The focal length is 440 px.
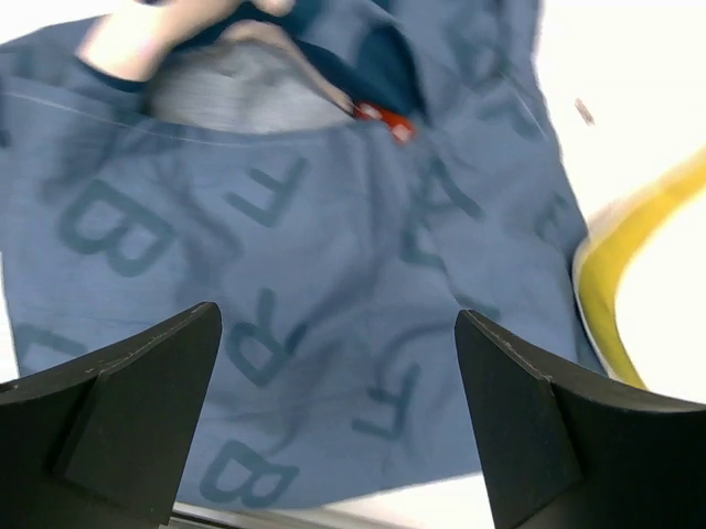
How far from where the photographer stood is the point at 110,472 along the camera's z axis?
0.281 feet

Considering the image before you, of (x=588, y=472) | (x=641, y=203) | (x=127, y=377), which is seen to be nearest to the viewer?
(x=588, y=472)

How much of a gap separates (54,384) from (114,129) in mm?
230

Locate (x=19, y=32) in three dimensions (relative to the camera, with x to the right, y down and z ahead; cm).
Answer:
(-21.1, -14.9, 27.0)

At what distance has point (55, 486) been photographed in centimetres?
7.0

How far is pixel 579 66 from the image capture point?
0.354 meters

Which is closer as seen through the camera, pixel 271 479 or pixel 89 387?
pixel 89 387

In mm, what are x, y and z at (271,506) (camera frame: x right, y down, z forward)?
(-56, 164, 294)

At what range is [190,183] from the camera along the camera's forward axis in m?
0.283

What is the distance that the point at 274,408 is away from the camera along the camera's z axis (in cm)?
29.5

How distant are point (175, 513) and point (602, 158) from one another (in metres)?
0.441

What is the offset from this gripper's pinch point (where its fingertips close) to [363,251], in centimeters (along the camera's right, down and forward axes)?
(1.4, -2.9, 16.5)

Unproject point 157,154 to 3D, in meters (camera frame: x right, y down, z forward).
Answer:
(-0.126, -0.073, 0.277)

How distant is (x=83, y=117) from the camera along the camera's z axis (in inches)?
9.89

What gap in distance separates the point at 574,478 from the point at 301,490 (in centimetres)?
26.6

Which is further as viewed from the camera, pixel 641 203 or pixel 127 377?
pixel 641 203

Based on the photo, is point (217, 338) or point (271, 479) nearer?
point (217, 338)

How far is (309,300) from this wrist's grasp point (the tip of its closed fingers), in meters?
0.165

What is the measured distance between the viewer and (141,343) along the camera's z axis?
0.106 m

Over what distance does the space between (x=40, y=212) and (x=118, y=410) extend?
8.68 inches

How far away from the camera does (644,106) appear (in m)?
0.370

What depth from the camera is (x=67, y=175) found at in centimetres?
25.3

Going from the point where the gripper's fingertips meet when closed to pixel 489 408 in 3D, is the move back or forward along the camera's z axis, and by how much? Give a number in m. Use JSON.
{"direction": "back", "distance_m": 0.036}

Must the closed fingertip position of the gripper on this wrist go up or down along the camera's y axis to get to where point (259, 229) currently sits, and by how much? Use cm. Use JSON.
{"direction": "up", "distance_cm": 4.4}

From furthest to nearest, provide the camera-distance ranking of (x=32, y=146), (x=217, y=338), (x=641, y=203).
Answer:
(x=641, y=203)
(x=32, y=146)
(x=217, y=338)

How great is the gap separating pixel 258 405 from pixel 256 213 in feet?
0.430

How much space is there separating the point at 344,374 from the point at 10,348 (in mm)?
220
